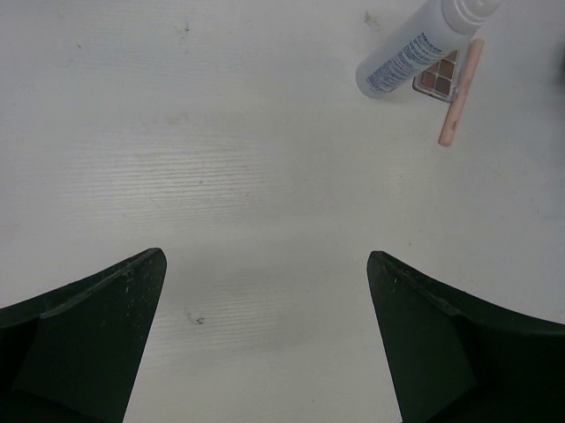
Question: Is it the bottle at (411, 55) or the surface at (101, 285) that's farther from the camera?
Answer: The bottle at (411, 55).

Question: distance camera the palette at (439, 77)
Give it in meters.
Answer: About 0.380m.

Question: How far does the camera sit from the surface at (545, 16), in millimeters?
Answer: About 420mm.

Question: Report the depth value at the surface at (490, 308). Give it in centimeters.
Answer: About 8.3cm.

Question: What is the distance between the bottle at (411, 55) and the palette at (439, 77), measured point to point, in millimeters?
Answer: About 125mm.

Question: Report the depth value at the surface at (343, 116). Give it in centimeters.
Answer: About 35.8cm.

